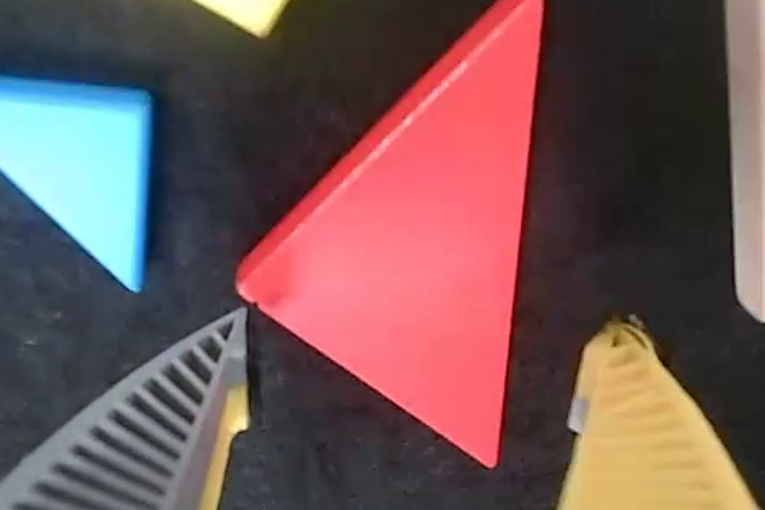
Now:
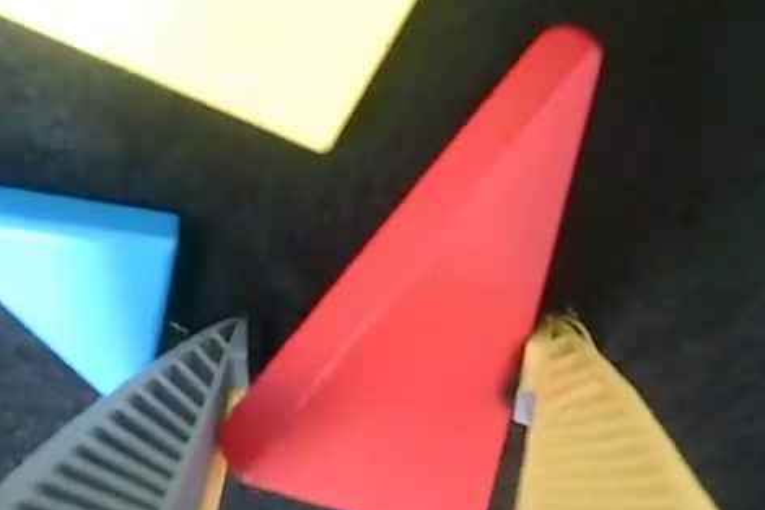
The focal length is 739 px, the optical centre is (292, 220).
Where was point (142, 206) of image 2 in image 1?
[111, 90]
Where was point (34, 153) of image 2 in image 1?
[22, 29]
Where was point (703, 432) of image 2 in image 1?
hidden
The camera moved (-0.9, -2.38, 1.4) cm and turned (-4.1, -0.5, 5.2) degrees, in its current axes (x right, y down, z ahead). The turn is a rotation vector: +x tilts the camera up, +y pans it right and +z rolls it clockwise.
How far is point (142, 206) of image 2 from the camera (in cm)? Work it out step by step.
Match in image 1: (111, 90)
Lens distortion: small
With the camera's turn undone = (111, 90) rotated by (4.1, 0.5, -5.2) degrees = (102, 52)
Shift in y = 52 − 206 = -154 px
Pixels from centre = 52 − 220 = -168 px
Depth = (focal length × move down − pixels from centre × move ahead) ÷ shift = (739 × (-2.38) − (-168) × 1.4) ÷ (-154) = (-1758.82 − (-235.2)) ÷ (-154) = -1523.62 ÷ (-154) = 9.9 cm
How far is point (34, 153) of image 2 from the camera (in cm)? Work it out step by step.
Match in image 1: (22, 29)
Lens distortion: small
With the camera's turn undone = (22, 29) rotated by (4.1, 0.5, -5.2) degrees = (5, -2)
Shift in y = -2 − 153 = -155 px
Pixels from centre = -2 − 220 = -222 px
Depth = (focal length × move down − pixels from centre × move ahead) ÷ shift = (739 × (-2.38) − (-222) × 1.4) ÷ (-155) = (-1758.82 − (-310.8)) ÷ (-155) = -1448.02 ÷ (-155) = 9.3 cm
